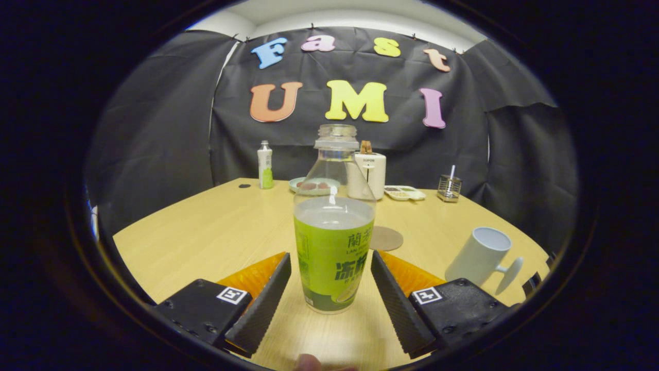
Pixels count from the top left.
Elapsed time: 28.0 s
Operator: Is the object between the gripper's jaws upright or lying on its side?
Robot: Upright
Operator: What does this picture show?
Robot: A gripper's two jaws are on either side of a clear bottle with a green label on a light wooden table, with a mug and other items around it and colourful letters on a black backdrop.
Operator: Along the viewing direction, how far away is the bottle at (333, 226)?
Robot: 4.0 inches.
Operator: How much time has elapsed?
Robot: 28.0 s
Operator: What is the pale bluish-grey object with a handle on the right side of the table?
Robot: It is a mug.
Operator: In terms of distance from the camera, does the point at (298, 299) exceed the point at (294, 240)? Yes or no?
Robot: No.
